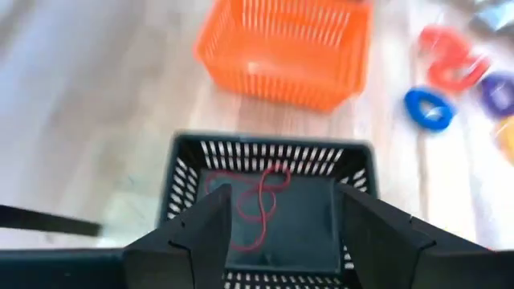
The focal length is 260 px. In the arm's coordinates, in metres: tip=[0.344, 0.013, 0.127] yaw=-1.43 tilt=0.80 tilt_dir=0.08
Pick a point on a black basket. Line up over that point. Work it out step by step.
Black basket: at (302, 260)
Where the gripper would land: (262, 233)
Gap right in the picture ≈ 0.033 m
Gap up in the picture ≈ -0.022 m
Picture right, in the arm's axes = (cos(yaw), sin(yaw)) = (cos(-1.43), sin(-1.43)) = (0.140, -0.990)
Picture up, in the arm's axes = (-sin(yaw), cos(yaw)) = (0.990, 0.140)
Move = gap right * picture right + gap up * picture up = 0.033 * (0.140, -0.990) + (-0.022) * (0.990, 0.140) = (-0.017, -0.036) m
Target = tip + move = (0.344, 0.013) + (-0.017, -0.036) = (0.327, -0.023) m
Distance to move = sqrt((-0.017)^2 + (-0.036)^2) = 0.040 m
Lined up already (within 0.02 m)? 0.040 >= 0.02, so no
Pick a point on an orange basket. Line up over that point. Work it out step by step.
Orange basket: at (283, 48)
Where the gripper would land: (262, 233)
Gap right in the picture ≈ 0.024 m
Gap up in the picture ≈ 0.207 m
Picture right, in the arm's axes = (cos(yaw), sin(yaw)) = (cos(-1.43), sin(-1.43)) = (0.140, -0.990)
Picture up, in the arm's axes = (-sin(yaw), cos(yaw)) = (0.990, 0.140)
Move = gap right * picture right + gap up * picture up = 0.024 * (0.140, -0.990) + 0.207 * (0.990, 0.140) = (0.208, 0.005) m
Target = tip + move = (0.344, 0.013) + (0.208, 0.005) = (0.552, 0.018) m
Distance to move = sqrt(0.208^2 + 0.005^2) = 0.208 m
Lined up already (within 0.02 m)? 0.208 >= 0.02, so no
